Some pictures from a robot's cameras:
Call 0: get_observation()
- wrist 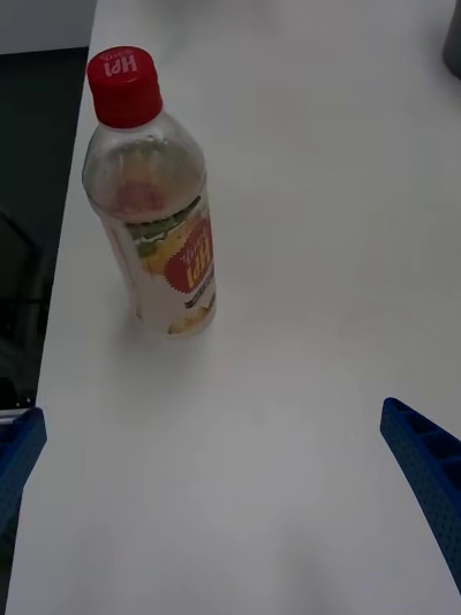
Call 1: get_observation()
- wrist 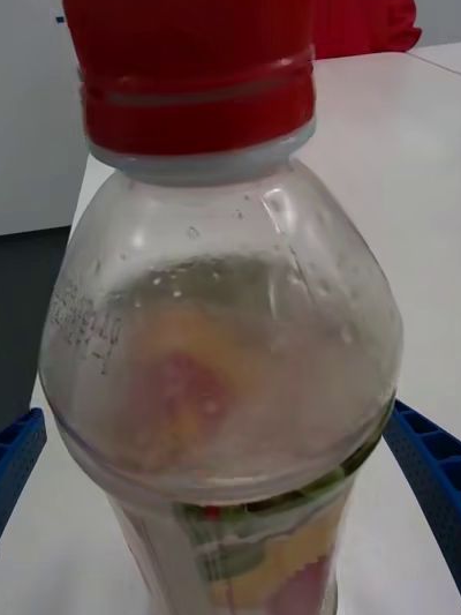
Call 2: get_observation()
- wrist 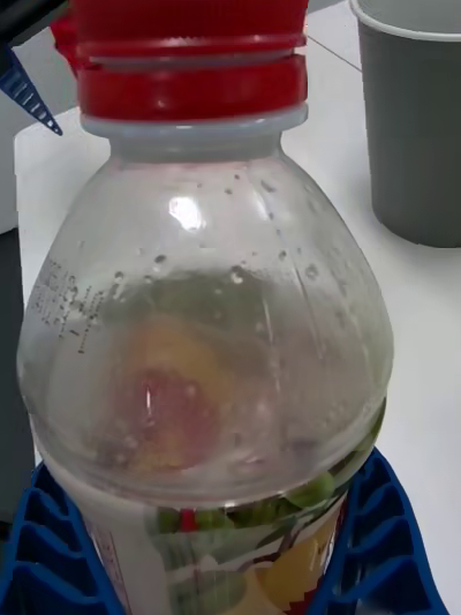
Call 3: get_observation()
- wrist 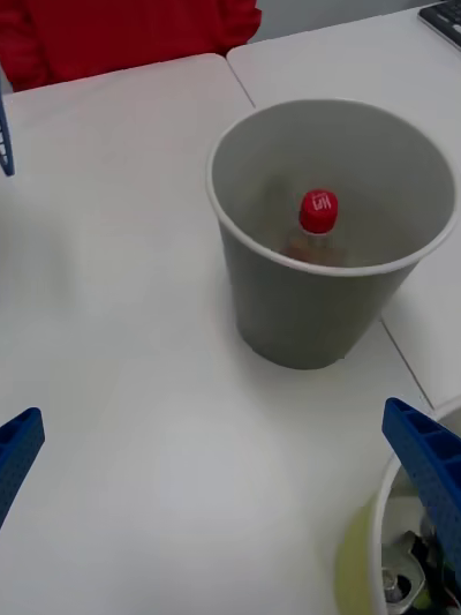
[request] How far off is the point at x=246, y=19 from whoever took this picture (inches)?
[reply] The point at x=246, y=19 sits about 34 inches away.
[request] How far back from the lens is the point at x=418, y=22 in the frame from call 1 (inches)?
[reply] Around 67 inches.
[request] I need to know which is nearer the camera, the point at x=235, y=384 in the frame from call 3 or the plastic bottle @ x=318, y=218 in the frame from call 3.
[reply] The plastic bottle @ x=318, y=218 in the frame from call 3 sits closer.
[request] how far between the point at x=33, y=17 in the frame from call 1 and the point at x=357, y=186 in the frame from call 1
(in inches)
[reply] About 59 inches.
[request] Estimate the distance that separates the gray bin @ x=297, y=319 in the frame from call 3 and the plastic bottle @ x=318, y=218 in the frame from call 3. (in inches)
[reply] About 4 inches apart.
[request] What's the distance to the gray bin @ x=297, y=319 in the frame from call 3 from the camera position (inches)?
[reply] Depth: 16 inches.
